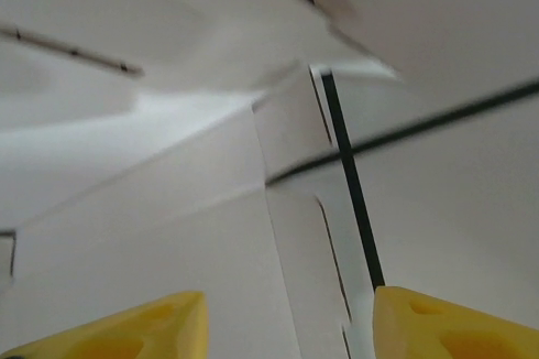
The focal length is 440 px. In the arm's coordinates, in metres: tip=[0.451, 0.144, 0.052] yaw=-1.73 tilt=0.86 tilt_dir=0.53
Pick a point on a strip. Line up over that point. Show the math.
Strip: pixel (329, 84)
Spot straight below the gripper: (367, 289)
Offset right in the image ≈ -0.009 m
Offset up in the image ≈ 0.061 m
Image right, in the arm's axes = (cos(yaw), sin(yaw)) = (cos(-1.73), sin(-1.73)) = (-0.159, -0.987)
Image up, in the arm's axes = (-sin(yaw), cos(yaw)) = (0.987, -0.159)
Move = offset right × image right + offset up × image up = -0.009 × (-0.159, -0.987) + 0.061 × (0.987, -0.159) = (0.062, -0.001) m
New position = tip + move = (0.451, 0.144) + (0.062, -0.001) = (0.513, 0.143) m
Distance to move = √(0.062² + (-0.001)²) = 0.062 m
Already lined up (within 0.02 m)? 0.062 ≥ 0.02, so no
